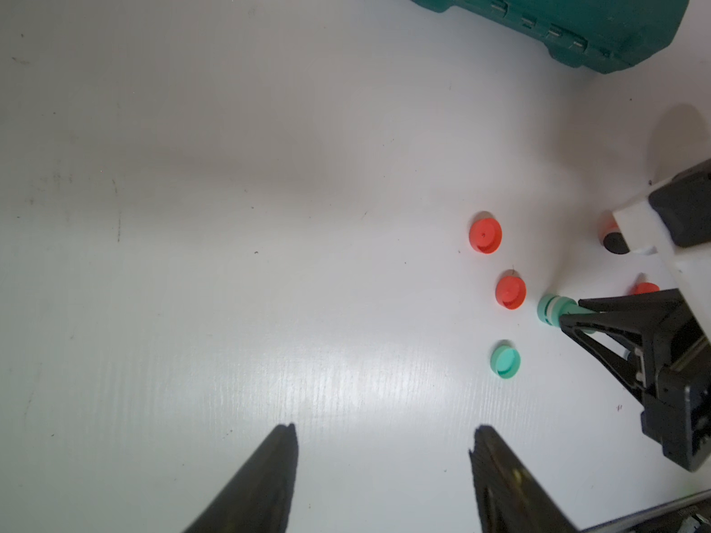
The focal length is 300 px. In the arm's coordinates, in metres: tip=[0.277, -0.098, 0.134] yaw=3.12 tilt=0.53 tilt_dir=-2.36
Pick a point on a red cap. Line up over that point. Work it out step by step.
Red cap: at (487, 234)
Spot straight below the gripper: (318, 330)
Error right in the picture: about 0.134 m
Error up in the picture: about 0.063 m
Picture right, in the arm's axes = (cos(yaw), sin(yaw)) = (cos(3.12), sin(3.12)) = (-1.000, 0.022)
Picture up, in the arm's axes = (-sin(yaw), cos(yaw)) = (-0.022, -1.000)
Move = error right * picture right + error up * picture up = 0.134 * (-1.000, 0.022) + 0.063 * (-0.022, -1.000) = (-0.135, -0.060) m
Target = tip + move = (0.277, -0.098) + (-0.135, -0.060) = (0.142, -0.158) m
Length of the move = sqrt((-0.135)^2 + (-0.060)^2) = 0.148 m
Lined up already (within 0.02 m)? 0.148 >= 0.02, so no
